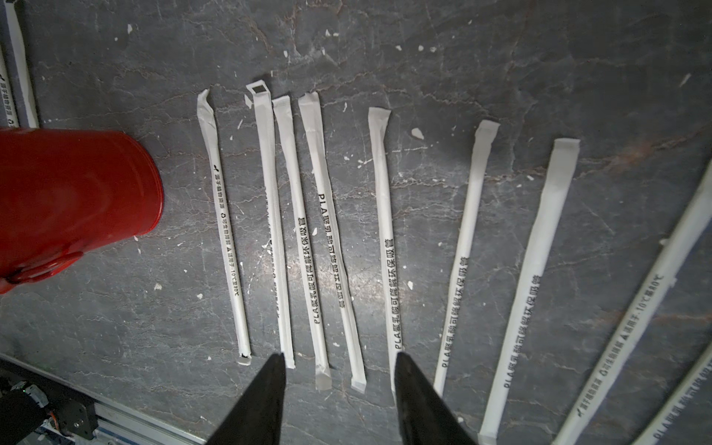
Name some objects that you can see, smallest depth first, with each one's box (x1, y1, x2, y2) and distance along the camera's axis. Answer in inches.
white paper-wrapped straw: [478, 138, 579, 445]; 5.9 in
white paper-wrapped straw: [434, 120, 500, 397]; 6.0 in
white paper-wrapped straw: [368, 107, 405, 399]; 6.6 in
white paper-wrapped straw: [298, 92, 366, 393]; 6.8 in
white paper-wrapped straw: [272, 95, 332, 390]; 7.1 in
white paper-wrapped straw: [246, 80, 295, 369]; 7.2 in
white paper-wrapped straw: [197, 89, 251, 365]; 7.7 in

